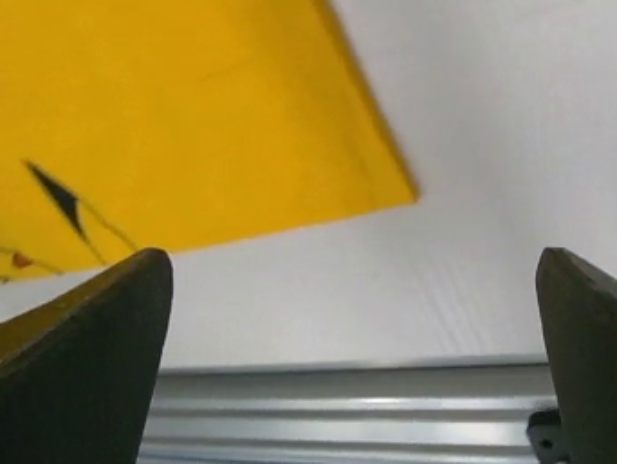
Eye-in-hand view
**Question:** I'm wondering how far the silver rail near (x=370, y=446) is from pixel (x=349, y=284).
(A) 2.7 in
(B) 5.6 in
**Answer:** B

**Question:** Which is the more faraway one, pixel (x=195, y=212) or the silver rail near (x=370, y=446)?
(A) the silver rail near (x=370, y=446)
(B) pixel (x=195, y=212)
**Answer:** A

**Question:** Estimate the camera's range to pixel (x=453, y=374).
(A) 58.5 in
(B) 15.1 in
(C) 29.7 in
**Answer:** B

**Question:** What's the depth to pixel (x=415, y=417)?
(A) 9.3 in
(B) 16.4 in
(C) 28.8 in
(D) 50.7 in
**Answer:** B

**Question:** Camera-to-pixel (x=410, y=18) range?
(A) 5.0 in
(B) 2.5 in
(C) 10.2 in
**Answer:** C

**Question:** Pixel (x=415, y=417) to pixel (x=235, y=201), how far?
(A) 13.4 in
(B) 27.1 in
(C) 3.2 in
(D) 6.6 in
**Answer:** D

